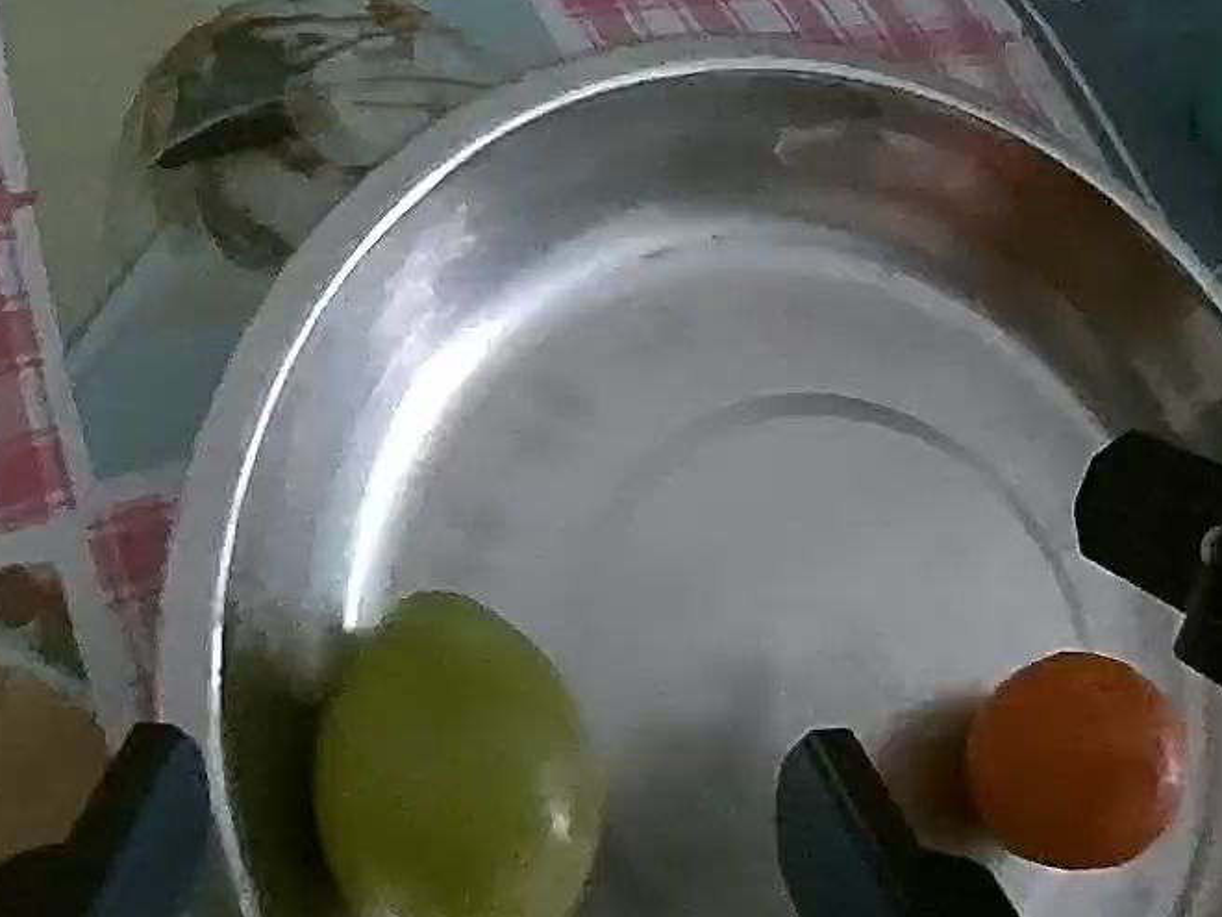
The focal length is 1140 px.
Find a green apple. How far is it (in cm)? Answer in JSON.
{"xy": [456, 764], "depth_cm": 14.2}
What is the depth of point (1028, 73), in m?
0.27
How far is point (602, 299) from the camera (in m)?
0.21
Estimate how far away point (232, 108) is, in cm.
21.1
